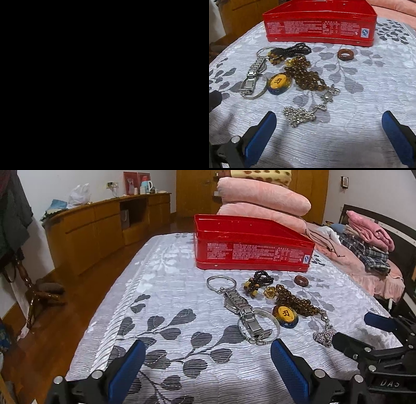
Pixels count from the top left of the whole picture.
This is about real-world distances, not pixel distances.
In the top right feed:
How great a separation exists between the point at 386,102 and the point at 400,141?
0.276ft

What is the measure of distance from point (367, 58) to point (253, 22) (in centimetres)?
168.8

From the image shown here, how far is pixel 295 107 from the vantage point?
15.3 centimetres

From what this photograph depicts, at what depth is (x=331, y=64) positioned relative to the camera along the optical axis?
207 mm

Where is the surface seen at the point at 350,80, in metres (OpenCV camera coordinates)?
(0.052, -0.005, 0.177)

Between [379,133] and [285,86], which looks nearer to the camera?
[379,133]

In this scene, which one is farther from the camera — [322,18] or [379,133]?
[322,18]

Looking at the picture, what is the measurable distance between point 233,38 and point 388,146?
186.8 centimetres

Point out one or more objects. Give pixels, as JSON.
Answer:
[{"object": "silver rhinestone necklace", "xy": [299, 117]}]

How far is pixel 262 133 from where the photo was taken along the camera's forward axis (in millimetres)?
88

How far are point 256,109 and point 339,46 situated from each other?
0.189 m

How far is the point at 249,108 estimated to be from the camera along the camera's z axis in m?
0.156

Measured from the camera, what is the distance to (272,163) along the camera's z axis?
0.105m

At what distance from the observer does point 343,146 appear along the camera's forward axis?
11.3 cm

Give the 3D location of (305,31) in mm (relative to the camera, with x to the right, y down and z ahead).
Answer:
(-17, -106, 251)

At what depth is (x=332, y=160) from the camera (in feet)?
0.343

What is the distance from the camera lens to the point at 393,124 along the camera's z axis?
0.084m

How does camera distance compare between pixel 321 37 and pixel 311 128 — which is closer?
pixel 311 128
